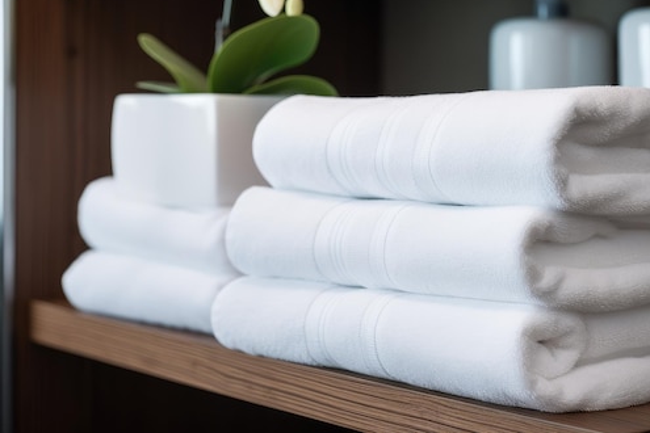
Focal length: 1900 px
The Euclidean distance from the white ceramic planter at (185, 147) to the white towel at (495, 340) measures 43 centimetres.
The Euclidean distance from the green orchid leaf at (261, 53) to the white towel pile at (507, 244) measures 42 centimetres.
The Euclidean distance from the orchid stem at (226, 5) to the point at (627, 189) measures 53 centimetres.
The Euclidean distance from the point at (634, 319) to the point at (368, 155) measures 24 centimetres.
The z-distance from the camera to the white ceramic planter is 168 centimetres.
